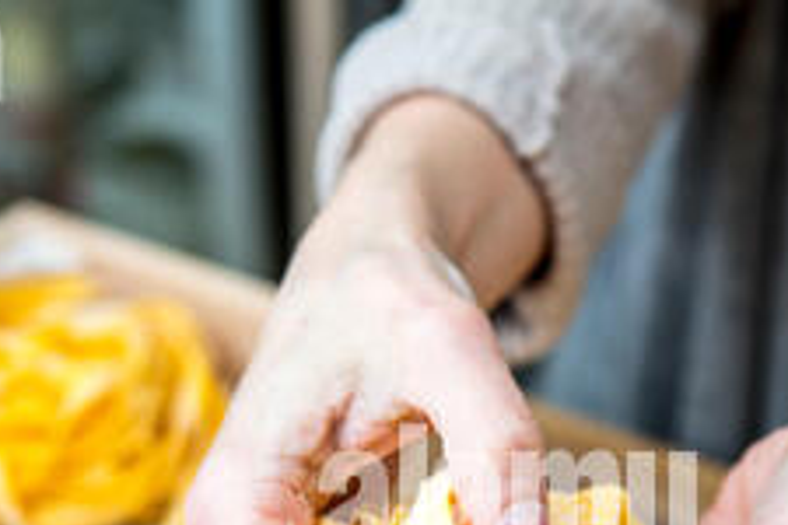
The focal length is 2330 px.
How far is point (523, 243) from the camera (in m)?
0.568
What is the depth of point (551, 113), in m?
0.562
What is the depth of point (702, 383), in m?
0.703
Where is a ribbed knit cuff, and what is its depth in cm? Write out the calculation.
Location: (506, 103)
Edge pixels: (404, 19), (576, 302)
Apparent size = √((576 − 404)² + (302 − 19)²) = 331 px
Actual size ≈ 8.0 cm
Depth = focal length × actual size / apparent size = 2330 × 8.0 / 331 = 56.3 cm
